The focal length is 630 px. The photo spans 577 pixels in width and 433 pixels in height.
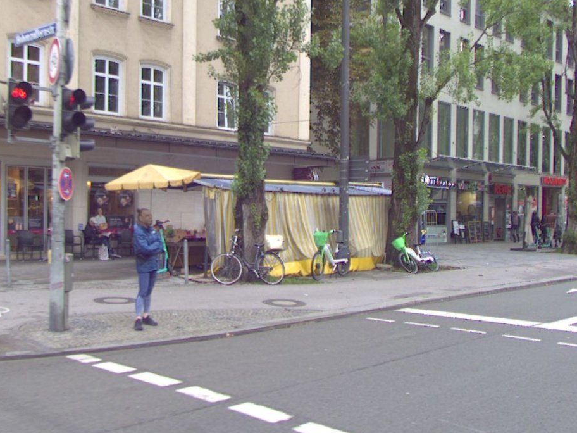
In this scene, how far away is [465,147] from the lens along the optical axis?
36.6 meters

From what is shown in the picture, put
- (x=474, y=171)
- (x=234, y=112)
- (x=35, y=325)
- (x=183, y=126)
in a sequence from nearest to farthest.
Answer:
(x=35, y=325)
(x=234, y=112)
(x=183, y=126)
(x=474, y=171)

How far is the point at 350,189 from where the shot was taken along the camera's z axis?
1809cm

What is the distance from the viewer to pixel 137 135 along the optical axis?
1810cm

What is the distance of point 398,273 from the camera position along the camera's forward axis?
1659 centimetres

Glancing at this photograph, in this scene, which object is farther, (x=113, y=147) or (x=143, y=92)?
(x=143, y=92)

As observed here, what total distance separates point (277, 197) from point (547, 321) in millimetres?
7247

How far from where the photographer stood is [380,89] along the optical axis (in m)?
16.7

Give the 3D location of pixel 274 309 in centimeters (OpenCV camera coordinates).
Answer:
(-25, 147, 1034)

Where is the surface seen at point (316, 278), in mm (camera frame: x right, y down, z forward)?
(615, 1363, 14570)

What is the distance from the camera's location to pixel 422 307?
1132 centimetres

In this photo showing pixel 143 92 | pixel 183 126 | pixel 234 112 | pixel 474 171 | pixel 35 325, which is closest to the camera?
pixel 35 325

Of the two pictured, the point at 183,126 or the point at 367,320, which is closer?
the point at 367,320

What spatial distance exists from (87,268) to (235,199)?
419cm

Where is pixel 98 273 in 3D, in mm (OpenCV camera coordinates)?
(-4423, 1266, 14171)

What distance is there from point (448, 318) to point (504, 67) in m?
8.53

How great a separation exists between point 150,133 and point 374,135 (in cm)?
1636

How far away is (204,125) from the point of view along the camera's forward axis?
2175 centimetres

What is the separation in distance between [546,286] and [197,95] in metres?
12.3

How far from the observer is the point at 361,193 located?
18042 mm

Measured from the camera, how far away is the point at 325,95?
95.5 ft

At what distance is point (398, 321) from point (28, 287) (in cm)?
658

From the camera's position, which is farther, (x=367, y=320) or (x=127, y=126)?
(x=127, y=126)
